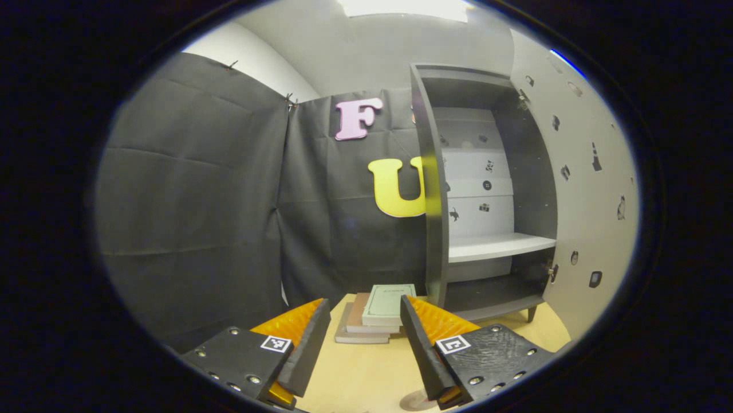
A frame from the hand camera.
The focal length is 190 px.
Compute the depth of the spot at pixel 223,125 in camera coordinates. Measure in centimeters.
Its depth is about 60.5 cm.
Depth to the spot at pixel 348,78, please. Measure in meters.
Depth: 2.095 m.
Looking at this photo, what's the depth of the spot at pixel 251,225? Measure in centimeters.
Maybe 79.4 cm.
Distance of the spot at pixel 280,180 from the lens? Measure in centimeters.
101.8 cm, roughly.
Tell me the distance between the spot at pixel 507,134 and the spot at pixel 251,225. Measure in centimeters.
I get 128.7 cm.
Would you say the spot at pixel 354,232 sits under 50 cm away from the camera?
No.
